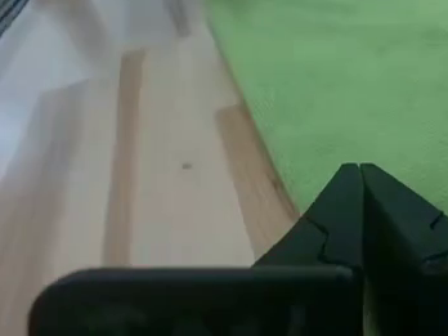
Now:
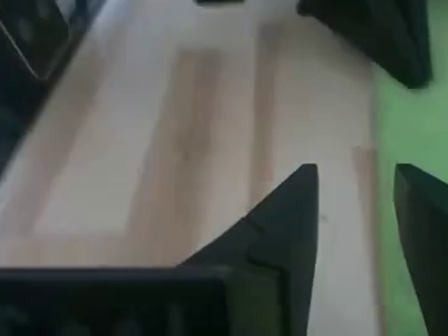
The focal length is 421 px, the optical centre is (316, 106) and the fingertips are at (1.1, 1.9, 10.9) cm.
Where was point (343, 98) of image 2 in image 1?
[202, 77]
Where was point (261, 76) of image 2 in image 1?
[125, 87]
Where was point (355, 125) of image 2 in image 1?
[216, 92]
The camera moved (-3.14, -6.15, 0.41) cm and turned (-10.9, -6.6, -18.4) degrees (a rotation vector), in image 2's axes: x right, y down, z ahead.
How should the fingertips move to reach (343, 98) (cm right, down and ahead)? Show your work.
In image 1: (202, 77)
Lens distortion: small
Corrected for the turn = (202, 77) rotated by (10.9, 6.6, 18.4) degrees = (277, -31)
Disparity in y = -31 − 98 = -129 px
Pixels from centre = -31 − 106 = -137 px
Depth = (focal length × move down − pixels from centre × move ahead) / disparity = (421 × (-6.15) − (-137) × 0.41) / (-129) = (-2589.15 − (-56.17)) / (-129) = -2532.98 / (-129) = 19.6 cm
Right of the camera = (x − centre x) × depth / focal length = (343 − 316) × 19.6 / 421 = 1.3 cm
Down from the camera = (y − centre y) × depth / focal length = (98 − 106) × 19.6 / 421 = -0.4 cm
Offset = (right, down, depth) − fingertips = (1.3, -0.4, 19.6) − (1.1, 1.9, 10.9) = (0.2, -2.3, 8.7) cm
Is that point where the fingertips would close? no
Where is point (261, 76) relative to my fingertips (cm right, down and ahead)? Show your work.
In image 1: (125, 87)
Lens distortion: small
Corrected for the turn = (125, 87) rotated by (10.9, 6.6, 18.4) degrees = (202, -43)
Disparity in y = -43 − 76 = -119 px
Pixels from centre = -43 − 106 = -149 px
Depth = (focal length × move down − pixels from centre × move ahead) / disparity = (421 × (-6.15) − (-149) × 0.41) / (-119) = (-2589.15 − (-61.09)) / (-119) = -2528.06 / (-119) = 21.2 cm
Right of the camera = (x − centre x) × depth / focal length = (261 − 316) × 21.2 / 421 = -2.8 cm
Down from the camera = (y − centre y) × depth / focal length = (76 − 106) × 21.2 / 421 = -1.5 cm
Offset = (right, down, depth) − fingertips = (-2.8, -1.5, 21.2) − (1.1, 1.9, 10.9) = (-3.9, -3.4, 10.3) cm
Is that point where the fingertips would close? no
